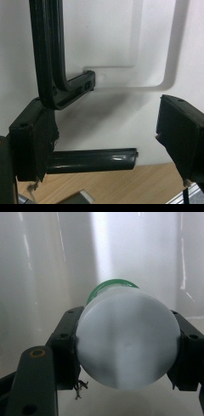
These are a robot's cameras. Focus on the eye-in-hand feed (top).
<question>Okay, pixel <201, 96> versus pixel <76, 31>: which one's closer to the camera?</question>
<answer>Pixel <76, 31></answer>
<question>Work out how much farther pixel <107, 162> lies from the camera than pixel <51, 104> does.</question>
<answer>About 2.8 in</answer>
<question>How far from pixel <51, 104> is pixel <201, 96>?</question>
<answer>About 4.2 in</answer>
<question>Pixel <86, 137> closer than pixel <1, 45>?</question>
<answer>No</answer>
<question>camera to pixel <183, 74> distance pls</question>
<answer>About 4.8 in</answer>
